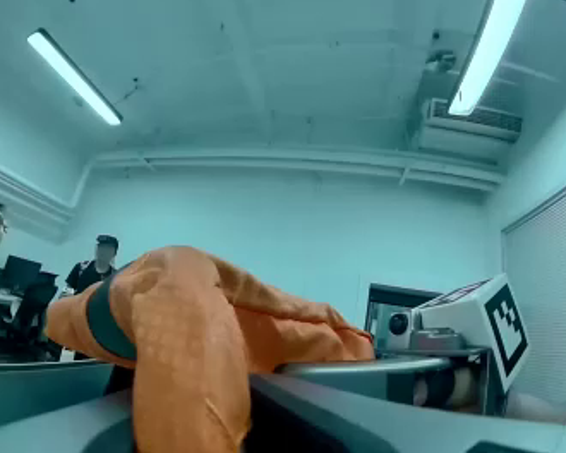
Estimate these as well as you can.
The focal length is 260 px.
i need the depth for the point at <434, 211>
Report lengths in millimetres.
It's 2558 mm away.
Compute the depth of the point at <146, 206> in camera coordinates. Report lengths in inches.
The depth is 114.9 in.
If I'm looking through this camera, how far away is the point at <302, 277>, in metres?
Its depth is about 2.450 m.
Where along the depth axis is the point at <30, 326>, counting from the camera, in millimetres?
Around 1877 mm.
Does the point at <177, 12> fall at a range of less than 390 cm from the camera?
Yes
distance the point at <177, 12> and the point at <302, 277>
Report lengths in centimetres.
Approximately 260.5 cm.
